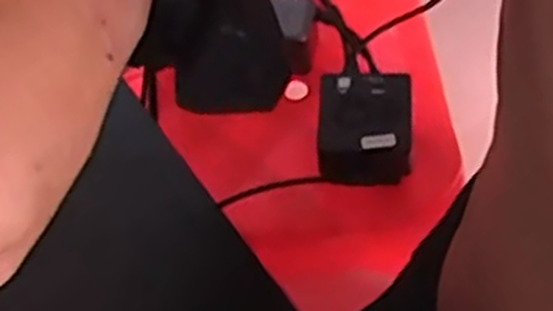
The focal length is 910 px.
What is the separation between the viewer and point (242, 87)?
27.6 centimetres

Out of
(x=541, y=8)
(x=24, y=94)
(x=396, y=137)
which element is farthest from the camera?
(x=396, y=137)

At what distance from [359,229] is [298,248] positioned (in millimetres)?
51

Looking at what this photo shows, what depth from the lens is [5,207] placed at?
0.663 ft

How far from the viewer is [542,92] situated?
25.9 centimetres

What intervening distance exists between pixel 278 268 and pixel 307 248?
0.03 meters

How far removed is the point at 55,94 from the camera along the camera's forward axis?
21.5 cm

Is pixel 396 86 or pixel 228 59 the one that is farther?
pixel 396 86

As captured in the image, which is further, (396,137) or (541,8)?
(396,137)

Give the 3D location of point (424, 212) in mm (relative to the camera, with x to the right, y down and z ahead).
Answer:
(120, 46, 733)

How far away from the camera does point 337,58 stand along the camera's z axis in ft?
2.71

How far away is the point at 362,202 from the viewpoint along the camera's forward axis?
0.72 meters

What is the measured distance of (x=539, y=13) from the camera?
255 millimetres

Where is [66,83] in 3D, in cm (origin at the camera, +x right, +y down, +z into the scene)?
(-4.9, -1.7, 21.7)

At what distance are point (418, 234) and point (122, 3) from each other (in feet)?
1.74

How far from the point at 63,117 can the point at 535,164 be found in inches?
5.49

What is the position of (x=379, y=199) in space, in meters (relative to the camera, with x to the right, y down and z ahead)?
(0.082, 0.035, 0.726)

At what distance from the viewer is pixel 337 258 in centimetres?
72.9

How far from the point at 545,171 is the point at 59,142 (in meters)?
0.14

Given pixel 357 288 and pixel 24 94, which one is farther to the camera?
pixel 357 288

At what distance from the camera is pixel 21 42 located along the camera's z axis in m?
0.21

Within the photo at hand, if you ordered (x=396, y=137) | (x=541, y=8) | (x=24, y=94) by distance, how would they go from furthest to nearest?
(x=396, y=137) > (x=541, y=8) > (x=24, y=94)
